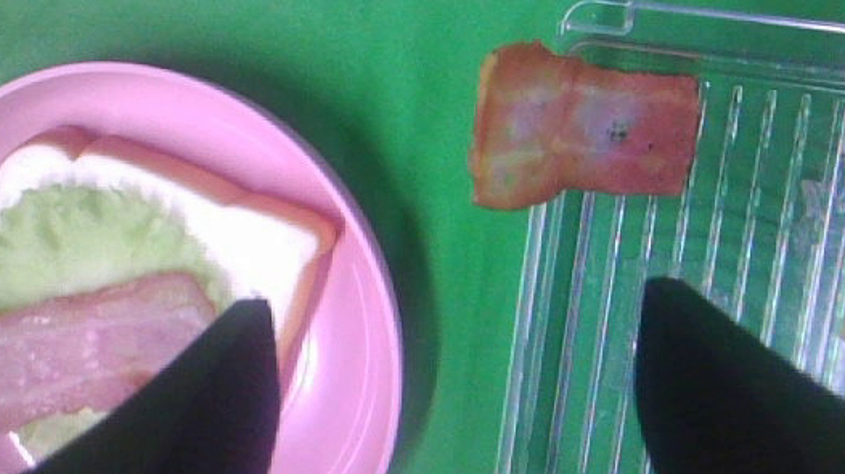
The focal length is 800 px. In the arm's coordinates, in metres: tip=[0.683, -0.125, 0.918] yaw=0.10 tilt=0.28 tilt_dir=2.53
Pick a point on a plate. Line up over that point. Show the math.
Plate: pixel (339, 407)
Where the gripper would land: (507, 196)
Error right in the picture ≈ -0.069 m
Error up in the picture ≈ -0.105 m
Picture right, in the arm's axes = (cos(yaw), sin(yaw)) = (cos(0.10), sin(0.10)) = (0.995, 0.100)
Picture up, in the arm's axes = (-sin(yaw), cos(yaw)) = (-0.100, 0.995)
Move = error right × picture right + error up × picture up = -0.069 × (0.995, 0.100) + (-0.105) × (-0.100, 0.995) = (-0.058, -0.111) m
Target = tip + move = (0.683, -0.125) + (-0.058, -0.111) = (0.625, -0.236) m
Distance to move = √((-0.058)² + (-0.111)²) = 0.125 m
Lined up before the move (within 0.02 m)? 0.125 ≥ 0.02, so no
